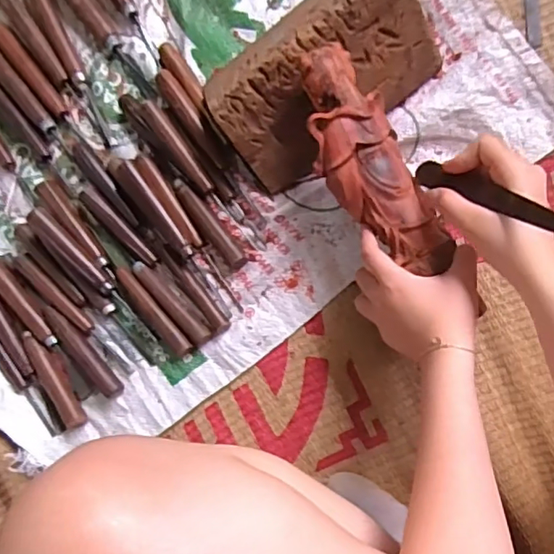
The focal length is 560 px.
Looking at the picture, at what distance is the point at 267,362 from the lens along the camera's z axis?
589 millimetres

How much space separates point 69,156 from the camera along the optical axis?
0.650 metres

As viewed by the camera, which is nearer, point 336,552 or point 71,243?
point 336,552

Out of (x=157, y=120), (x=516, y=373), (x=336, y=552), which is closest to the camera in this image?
(x=336, y=552)

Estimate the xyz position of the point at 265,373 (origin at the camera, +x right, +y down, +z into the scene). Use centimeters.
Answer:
(-1.1, 10.6, 58.8)

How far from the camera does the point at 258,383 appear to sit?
591 millimetres

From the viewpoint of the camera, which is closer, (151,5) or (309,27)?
(309,27)

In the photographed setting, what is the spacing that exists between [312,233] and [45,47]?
336 mm

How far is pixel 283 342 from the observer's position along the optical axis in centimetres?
58.4

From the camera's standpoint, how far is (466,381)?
0.396 meters

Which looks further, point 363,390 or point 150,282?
point 150,282

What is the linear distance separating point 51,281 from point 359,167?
0.360 meters

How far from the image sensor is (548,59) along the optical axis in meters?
0.540

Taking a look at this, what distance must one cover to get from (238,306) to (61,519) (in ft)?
1.184

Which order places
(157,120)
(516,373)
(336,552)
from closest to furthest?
1. (336,552)
2. (516,373)
3. (157,120)

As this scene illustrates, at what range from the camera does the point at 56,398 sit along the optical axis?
63.2cm

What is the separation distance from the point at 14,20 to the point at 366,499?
606 millimetres

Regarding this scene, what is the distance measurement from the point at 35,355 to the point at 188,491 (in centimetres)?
42.9

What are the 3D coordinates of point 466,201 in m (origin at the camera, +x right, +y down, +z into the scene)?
(0.146, -0.056, 0.425)

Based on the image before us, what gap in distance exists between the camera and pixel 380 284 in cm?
47.1

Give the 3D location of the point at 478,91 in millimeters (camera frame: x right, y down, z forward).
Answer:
(190, -169, 534)

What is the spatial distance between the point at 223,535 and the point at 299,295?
0.342 m

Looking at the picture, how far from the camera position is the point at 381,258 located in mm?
475
